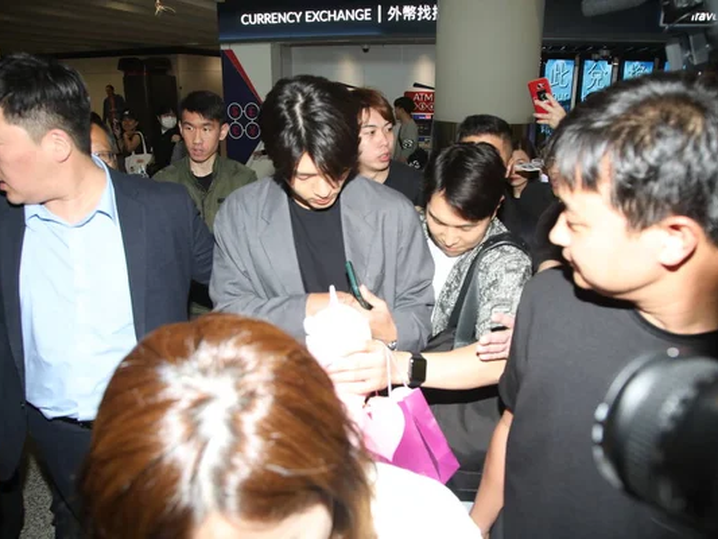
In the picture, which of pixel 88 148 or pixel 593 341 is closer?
pixel 593 341

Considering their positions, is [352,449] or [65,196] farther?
[65,196]

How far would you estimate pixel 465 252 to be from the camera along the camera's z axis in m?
1.84

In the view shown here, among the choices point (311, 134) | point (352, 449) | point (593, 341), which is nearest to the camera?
point (352, 449)

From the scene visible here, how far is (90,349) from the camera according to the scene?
1772 mm

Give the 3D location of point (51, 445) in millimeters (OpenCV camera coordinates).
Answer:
(-1127, 645, 1924)

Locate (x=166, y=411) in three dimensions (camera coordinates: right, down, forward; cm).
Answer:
(-24, 18, 66)

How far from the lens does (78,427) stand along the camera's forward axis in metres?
1.85

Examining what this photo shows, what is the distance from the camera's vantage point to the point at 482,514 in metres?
1.44

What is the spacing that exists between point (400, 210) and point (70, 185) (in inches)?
43.6

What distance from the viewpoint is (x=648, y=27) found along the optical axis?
8.00m

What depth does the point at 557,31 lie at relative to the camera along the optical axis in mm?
7996

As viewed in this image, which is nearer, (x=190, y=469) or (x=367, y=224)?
(x=190, y=469)

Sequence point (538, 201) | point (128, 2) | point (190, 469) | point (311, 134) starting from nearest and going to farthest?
1. point (190, 469)
2. point (311, 134)
3. point (538, 201)
4. point (128, 2)

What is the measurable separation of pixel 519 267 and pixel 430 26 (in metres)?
6.73

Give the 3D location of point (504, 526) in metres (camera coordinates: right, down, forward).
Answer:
(0.34, 0.61, 1.25)

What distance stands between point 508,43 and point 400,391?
4584 mm

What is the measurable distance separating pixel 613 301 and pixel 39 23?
15.0m

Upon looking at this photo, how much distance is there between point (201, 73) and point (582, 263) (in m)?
20.8

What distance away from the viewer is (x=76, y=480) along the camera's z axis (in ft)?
2.51

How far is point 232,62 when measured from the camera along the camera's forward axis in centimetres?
819

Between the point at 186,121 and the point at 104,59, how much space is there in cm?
1950

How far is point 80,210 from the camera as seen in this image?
1805mm
